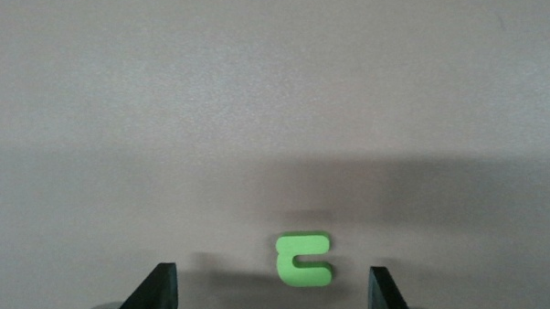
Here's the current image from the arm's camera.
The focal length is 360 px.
<question>Looking at the image, does the green foam letter sit to the right of the end effector?</question>
<answer>Yes</answer>
